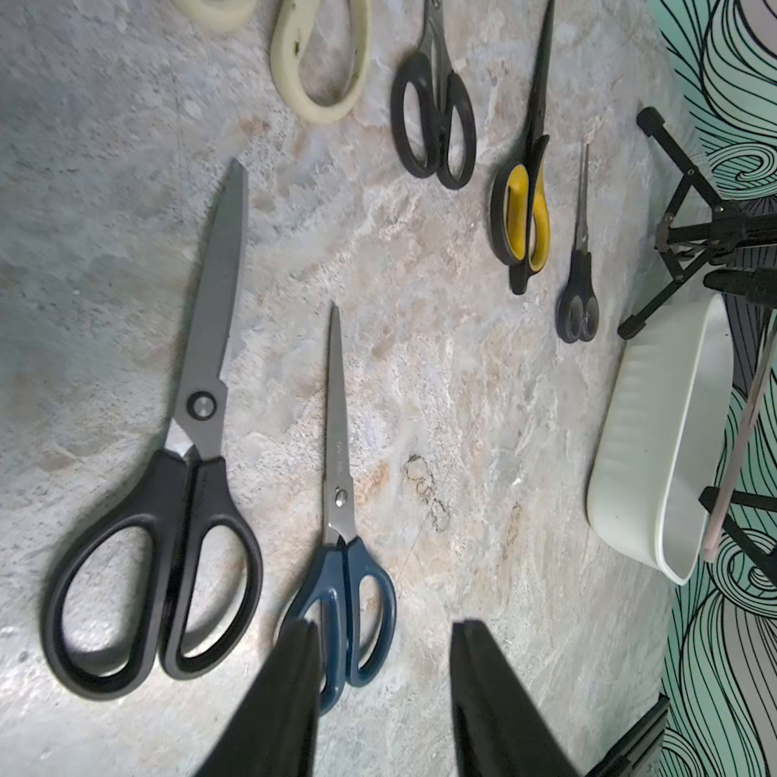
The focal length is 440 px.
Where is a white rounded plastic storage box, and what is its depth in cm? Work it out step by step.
Pixel: (659, 449)
Opposite edges: (635, 560), (691, 302)
Apparent size = sqrt((691 - 635)^2 + (560 - 302)^2) = 264 px
True size: about 21.8 cm
Depth = focal length * true size / apparent size = 440 * 21.8 / 264 = 36.3 cm
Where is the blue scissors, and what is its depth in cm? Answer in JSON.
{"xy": [344, 562], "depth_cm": 20.2}
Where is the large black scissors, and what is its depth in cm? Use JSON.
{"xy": [180, 503], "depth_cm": 14.7}
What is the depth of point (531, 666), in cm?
35.7
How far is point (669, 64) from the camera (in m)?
0.445
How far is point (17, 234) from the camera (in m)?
0.120
